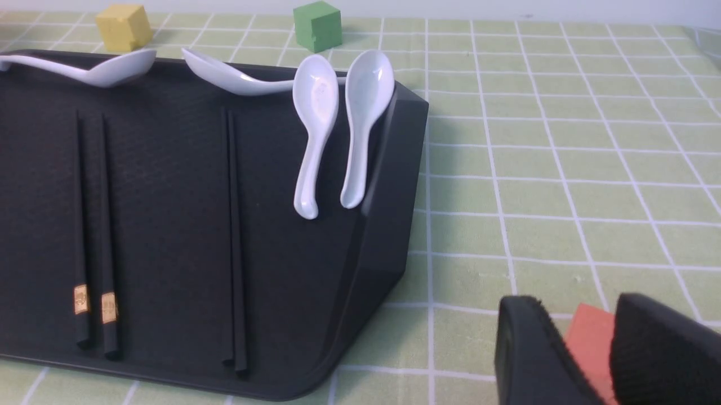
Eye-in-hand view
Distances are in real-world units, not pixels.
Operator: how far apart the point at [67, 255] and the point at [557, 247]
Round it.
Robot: 30 cm
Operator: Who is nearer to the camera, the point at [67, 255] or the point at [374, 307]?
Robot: the point at [374, 307]
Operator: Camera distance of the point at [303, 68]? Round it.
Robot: 41 cm
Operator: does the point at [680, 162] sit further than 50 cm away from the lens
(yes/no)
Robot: no
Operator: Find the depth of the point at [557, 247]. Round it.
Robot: 32 cm
